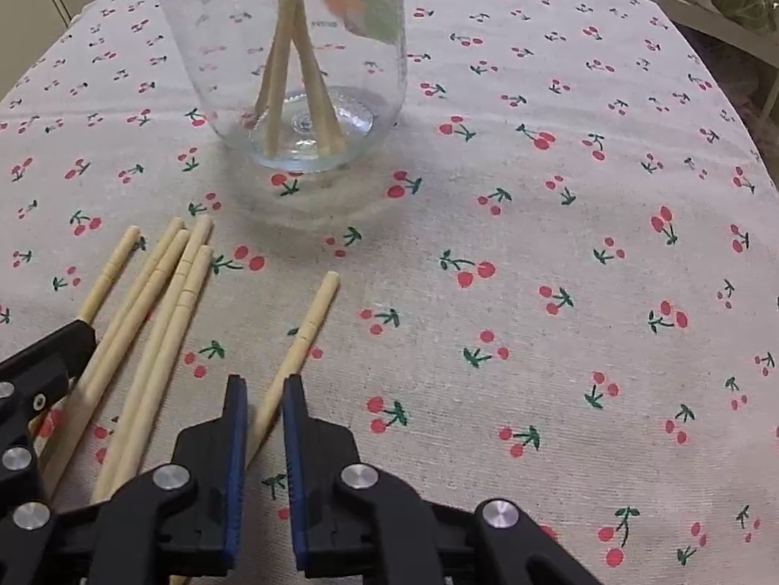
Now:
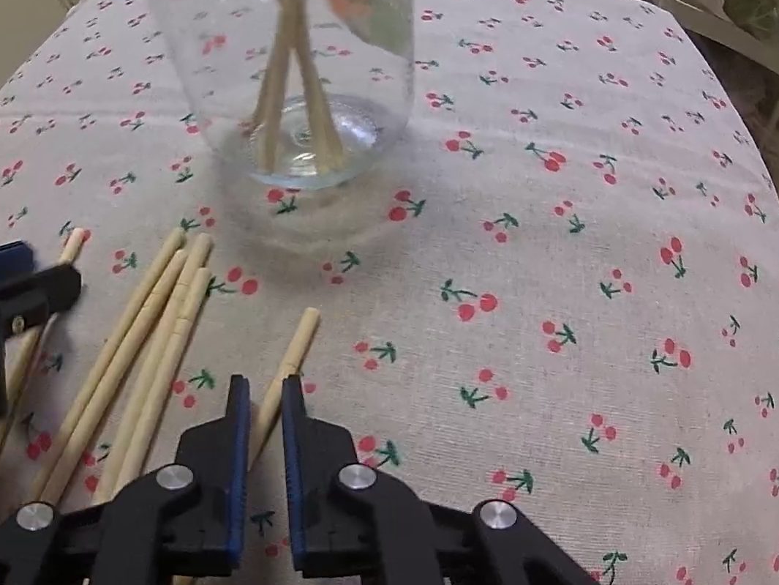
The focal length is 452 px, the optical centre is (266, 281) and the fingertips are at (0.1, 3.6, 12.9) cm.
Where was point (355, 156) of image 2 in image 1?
[354, 140]
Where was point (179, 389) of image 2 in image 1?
[189, 360]
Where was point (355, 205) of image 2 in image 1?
[355, 185]
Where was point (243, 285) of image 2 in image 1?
[250, 261]
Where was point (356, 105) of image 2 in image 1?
[353, 95]
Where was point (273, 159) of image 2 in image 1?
[276, 145]
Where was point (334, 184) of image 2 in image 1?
[335, 167]
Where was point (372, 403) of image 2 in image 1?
[378, 365]
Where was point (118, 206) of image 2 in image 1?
[128, 194]
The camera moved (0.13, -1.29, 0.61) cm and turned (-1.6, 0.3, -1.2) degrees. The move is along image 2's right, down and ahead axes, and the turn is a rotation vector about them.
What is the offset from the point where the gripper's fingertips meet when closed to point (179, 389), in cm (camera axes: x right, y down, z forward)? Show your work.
Match in image 1: (189, 360)
Lens distortion: small
Without the rotation = (189, 360) rotated by (1.6, -0.3, 1.2) degrees = (185, 345)
Disparity in y = 345 - 389 = -44 px
Pixels from centre = 345 - 281 = 64 px
Depth = (focal length * move down - pixels from centre * move ahead) / disparity = (452 * (-1.29) - 64 * 0.61) / (-44) = (-583.08 - 39.04) / (-44) = -622.12 / (-44) = 14.1 cm
Right of the camera: about -2.8 cm
Down from the camera: about 3.5 cm
From the fingertips = (right, down, depth) - fingertips = (-2.8, 3.5, 14.1) - (0.1, 3.6, 12.9) = (-2.9, -0.1, 1.2) cm
Between the fingers? maybe
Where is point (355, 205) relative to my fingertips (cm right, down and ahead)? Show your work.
Match in image 1: (355, 185)
Lens distortion: small
Without the rotation = (355, 185) rotated by (1.6, -0.3, 1.2) degrees = (355, 174)
Disparity in y = 174 - 205 = -31 px
Pixels from centre = 174 - 281 = -107 px
Depth = (focal length * move down - pixels from centre * move ahead) / disparity = (452 * (-1.29) - (-107) * 0.61) / (-31) = (-583.08 - (-65.27)) / (-31) = -517.81 / (-31) = 16.7 cm
Right of the camera = (x - centre x) * depth / focal length = (355 - 266) * 16.7 / 452 = 3.3 cm
Down from the camera = (y - centre y) * depth / focal length = (205 - 281) * 16.7 / 452 = -2.8 cm
From the fingertips = (right, down, depth) - fingertips = (3.3, -2.8, 16.7) - (0.1, 3.6, 12.9) = (3.2, -6.4, 3.8) cm
Between the fingers? no
